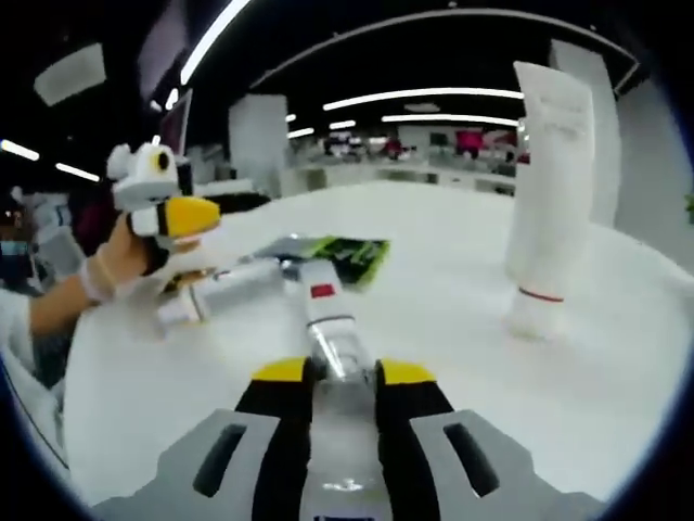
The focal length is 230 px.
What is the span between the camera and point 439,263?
0.239 m

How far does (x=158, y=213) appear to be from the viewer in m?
0.132

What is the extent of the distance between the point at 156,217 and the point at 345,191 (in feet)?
2.147

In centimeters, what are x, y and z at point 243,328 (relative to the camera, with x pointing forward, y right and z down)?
(15.7, -7.7, 5.2)

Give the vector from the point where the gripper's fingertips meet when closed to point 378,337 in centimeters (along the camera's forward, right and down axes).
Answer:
(1.9, 1.1, -0.3)

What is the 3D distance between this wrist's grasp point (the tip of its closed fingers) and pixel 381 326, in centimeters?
3.4

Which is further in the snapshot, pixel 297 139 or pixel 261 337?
pixel 297 139

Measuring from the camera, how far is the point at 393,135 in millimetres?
4391

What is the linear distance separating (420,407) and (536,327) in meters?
0.139

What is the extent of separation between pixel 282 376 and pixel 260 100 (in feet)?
17.283

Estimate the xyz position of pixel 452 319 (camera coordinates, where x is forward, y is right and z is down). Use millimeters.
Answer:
(155, 80, 45)

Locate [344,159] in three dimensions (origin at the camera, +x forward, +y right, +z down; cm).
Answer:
(434.7, -1.7, -201.7)

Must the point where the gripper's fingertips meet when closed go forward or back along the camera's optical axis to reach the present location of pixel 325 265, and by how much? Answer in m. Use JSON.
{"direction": "forward", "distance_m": 0.065}

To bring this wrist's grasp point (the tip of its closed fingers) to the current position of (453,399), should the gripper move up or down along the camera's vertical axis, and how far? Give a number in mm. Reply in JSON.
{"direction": "down", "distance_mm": 19}

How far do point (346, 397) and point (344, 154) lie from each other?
487.1 centimetres

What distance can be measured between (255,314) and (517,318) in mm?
214

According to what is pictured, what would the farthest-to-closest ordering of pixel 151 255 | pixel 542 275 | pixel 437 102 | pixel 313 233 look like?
pixel 437 102, pixel 313 233, pixel 151 255, pixel 542 275

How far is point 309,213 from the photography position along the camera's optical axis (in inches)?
18.86

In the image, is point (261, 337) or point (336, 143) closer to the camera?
point (261, 337)

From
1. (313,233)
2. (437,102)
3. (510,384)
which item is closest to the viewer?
(510,384)

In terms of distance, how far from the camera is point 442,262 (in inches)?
9.49

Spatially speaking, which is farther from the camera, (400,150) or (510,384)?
(400,150)

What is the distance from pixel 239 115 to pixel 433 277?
514.9cm

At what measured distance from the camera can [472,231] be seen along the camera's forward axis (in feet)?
1.096

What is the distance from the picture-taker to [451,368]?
11.5cm

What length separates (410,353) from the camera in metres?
0.131

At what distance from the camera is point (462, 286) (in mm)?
195
